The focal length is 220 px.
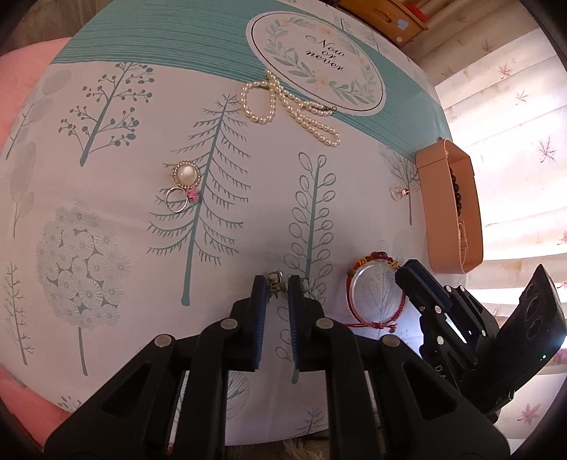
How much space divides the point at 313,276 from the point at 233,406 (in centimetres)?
12.7

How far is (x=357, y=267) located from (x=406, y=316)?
0.113 meters

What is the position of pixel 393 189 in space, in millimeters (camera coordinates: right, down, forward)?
(125, -35, 211)

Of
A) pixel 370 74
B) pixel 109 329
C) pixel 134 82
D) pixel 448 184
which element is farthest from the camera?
pixel 370 74

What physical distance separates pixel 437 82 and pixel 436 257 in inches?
28.77

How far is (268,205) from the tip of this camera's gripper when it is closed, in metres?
0.053

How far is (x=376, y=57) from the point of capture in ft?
0.869

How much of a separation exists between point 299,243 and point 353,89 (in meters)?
0.200

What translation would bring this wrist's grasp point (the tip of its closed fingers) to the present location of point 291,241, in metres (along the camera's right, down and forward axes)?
(0.010, -0.020, 0.028)

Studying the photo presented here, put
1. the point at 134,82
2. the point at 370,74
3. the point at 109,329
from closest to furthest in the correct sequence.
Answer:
1. the point at 109,329
2. the point at 134,82
3. the point at 370,74

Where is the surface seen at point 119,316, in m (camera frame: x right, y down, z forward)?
(-0.105, 0.063, 0.106)

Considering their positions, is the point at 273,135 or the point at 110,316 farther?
the point at 273,135

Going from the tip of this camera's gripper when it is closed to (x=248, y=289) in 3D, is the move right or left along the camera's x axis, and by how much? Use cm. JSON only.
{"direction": "left", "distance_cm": 1.9}

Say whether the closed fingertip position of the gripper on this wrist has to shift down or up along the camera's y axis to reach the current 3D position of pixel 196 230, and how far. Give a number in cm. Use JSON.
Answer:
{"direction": "up", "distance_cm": 2.9}

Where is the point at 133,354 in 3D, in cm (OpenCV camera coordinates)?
(-9.9, 9.1, 10.4)

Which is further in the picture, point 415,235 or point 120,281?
point 415,235

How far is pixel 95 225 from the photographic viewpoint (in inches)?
4.24

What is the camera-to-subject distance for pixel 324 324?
0.077 meters

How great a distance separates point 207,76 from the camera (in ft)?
0.495

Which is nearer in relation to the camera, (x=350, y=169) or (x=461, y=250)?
(x=350, y=169)

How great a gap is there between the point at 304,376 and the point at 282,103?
0.234 meters

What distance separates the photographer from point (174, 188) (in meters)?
0.130

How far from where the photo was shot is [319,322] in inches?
3.08

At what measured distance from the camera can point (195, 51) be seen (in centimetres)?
14.9

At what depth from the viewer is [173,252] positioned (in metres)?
0.127

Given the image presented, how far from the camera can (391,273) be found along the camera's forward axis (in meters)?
0.193

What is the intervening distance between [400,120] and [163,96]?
290mm
